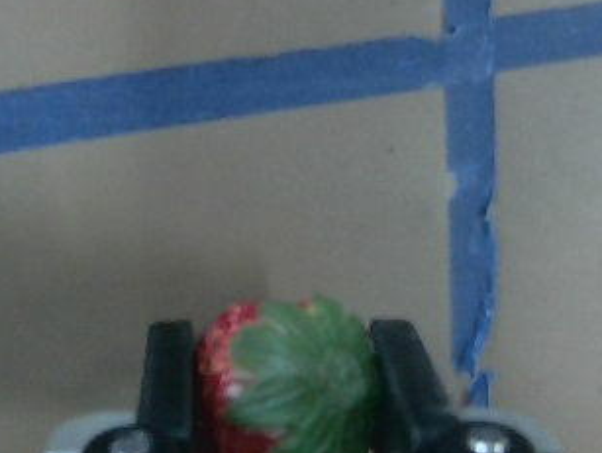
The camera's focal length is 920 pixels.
Operator: What's the as-the-crow-flies distance from the surface at <269, 346> to the surface at <150, 240>? Round it.
Robot: 1 inch
Operator: Taking depth into account, what's the distance between the surface at <50, 338> and the surface at <99, 24>? Round it.
Robot: 2 inches
Operator: So how far is the surface at <30, 48> from the surface at <75, 438>?
a: 4 inches
b: 2 inches
c: 1 inch
Robot: b
